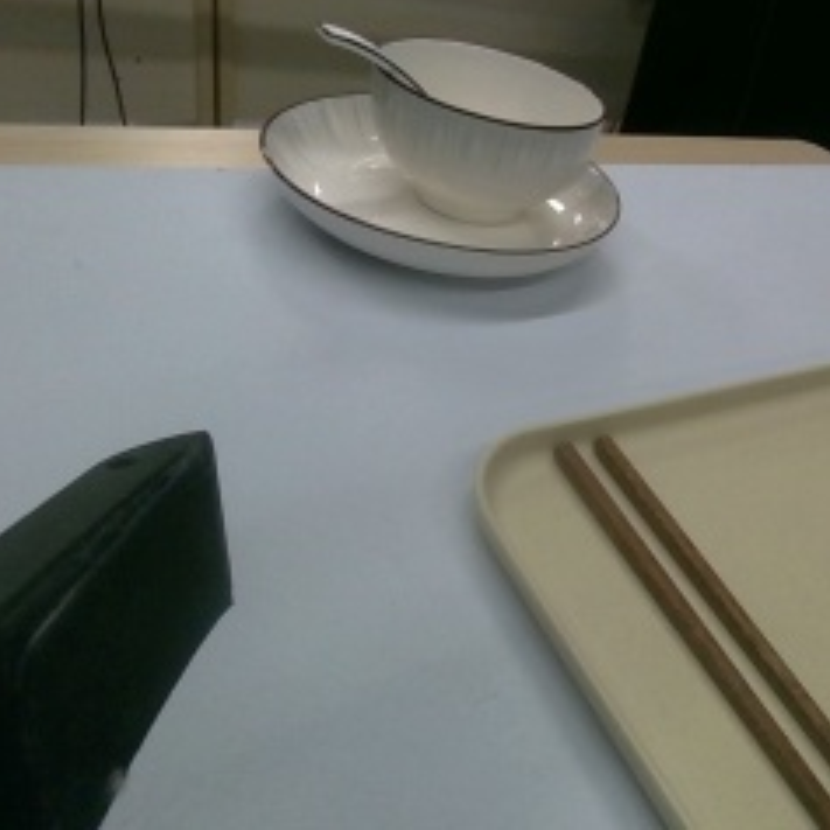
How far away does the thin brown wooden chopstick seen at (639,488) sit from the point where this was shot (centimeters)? 26.6 centimeters.
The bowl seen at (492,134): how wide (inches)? 4.0 inches.
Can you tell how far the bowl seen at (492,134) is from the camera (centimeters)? 33.2 centimeters.
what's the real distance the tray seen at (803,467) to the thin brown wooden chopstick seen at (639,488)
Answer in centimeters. 8.2 centimeters.
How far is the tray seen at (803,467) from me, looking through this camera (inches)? 12.0 inches.
